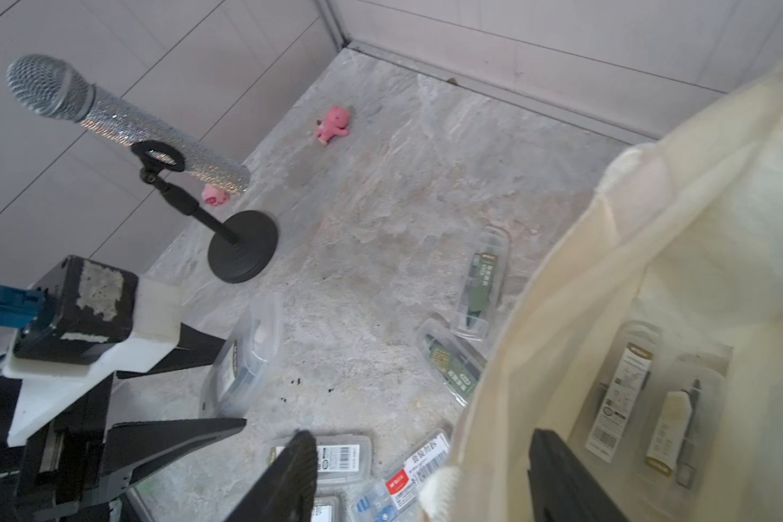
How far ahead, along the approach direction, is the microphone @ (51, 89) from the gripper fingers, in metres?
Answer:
0.274m
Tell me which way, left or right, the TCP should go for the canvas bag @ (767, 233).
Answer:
right
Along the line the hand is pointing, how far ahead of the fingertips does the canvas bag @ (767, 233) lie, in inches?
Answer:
5.5in
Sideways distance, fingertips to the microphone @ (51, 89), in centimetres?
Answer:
32.8cm to the left
